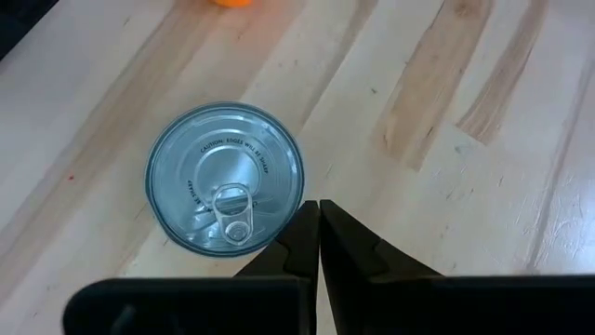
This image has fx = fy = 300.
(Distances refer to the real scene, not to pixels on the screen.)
Can you estimate how far pixel (569, 141) is from pixel (303, 47)?
Answer: ~22.3 cm
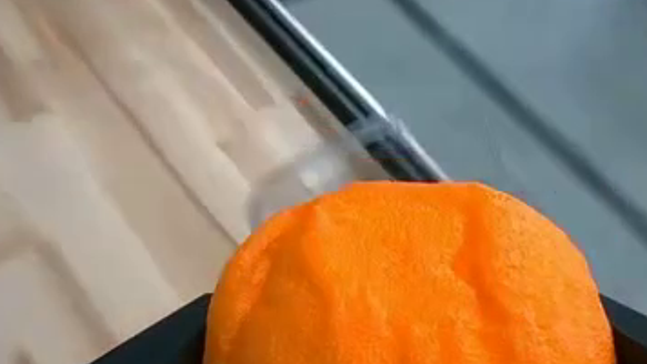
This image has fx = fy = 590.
Can you estimate how far pixel (66, 86) is from pixel (71, 11)?
Answer: ~8.3 cm
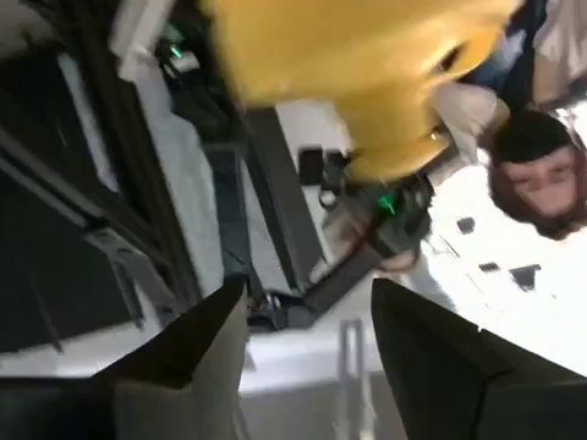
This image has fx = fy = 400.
Can you estimate how far pixel (281, 370) is from pixel (460, 257)?
Answer: ~148.5 cm
